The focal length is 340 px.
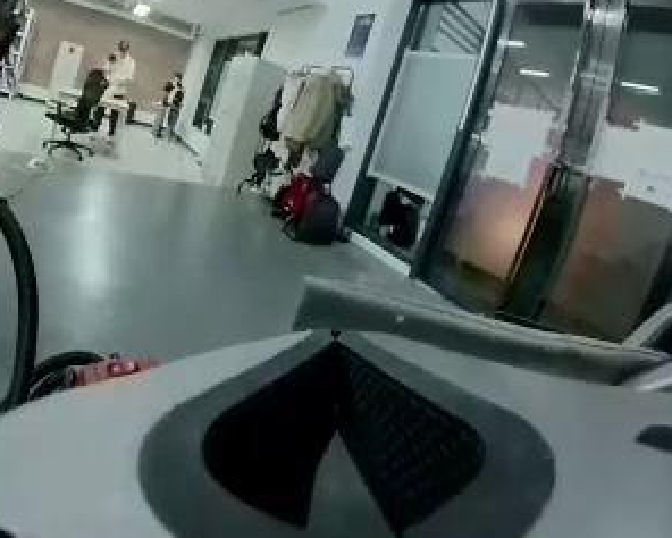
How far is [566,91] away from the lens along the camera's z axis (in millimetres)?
1829

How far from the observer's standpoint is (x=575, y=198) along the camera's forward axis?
6.334ft

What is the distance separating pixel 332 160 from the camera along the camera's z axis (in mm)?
2774

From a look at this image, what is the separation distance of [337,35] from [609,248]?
3.208 metres

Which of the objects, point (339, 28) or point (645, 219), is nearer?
point (645, 219)

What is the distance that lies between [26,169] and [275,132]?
8.166 feet

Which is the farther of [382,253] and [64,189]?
[382,253]

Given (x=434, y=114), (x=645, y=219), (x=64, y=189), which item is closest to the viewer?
(x=645, y=219)

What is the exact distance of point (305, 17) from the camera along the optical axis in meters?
3.581

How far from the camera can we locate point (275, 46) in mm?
4138

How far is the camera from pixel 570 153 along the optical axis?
189.3 centimetres

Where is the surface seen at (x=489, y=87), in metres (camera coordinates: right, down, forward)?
(1.221, -1.348, 2.252)

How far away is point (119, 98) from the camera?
4.556 m

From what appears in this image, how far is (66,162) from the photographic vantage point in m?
2.650

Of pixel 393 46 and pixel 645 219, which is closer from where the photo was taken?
pixel 645 219

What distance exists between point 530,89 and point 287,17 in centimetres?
372.2

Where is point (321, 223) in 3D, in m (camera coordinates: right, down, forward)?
(-0.127, -0.383, 2.926)

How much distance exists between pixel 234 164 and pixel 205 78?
12.922 ft

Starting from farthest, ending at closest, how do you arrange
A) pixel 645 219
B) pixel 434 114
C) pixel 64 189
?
pixel 434 114, pixel 64 189, pixel 645 219

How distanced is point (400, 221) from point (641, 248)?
6.408ft

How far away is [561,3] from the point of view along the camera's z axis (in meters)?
1.689

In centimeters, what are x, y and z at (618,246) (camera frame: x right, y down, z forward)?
(171.6, -3.2, 177.7)

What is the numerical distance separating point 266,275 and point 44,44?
782.6 cm
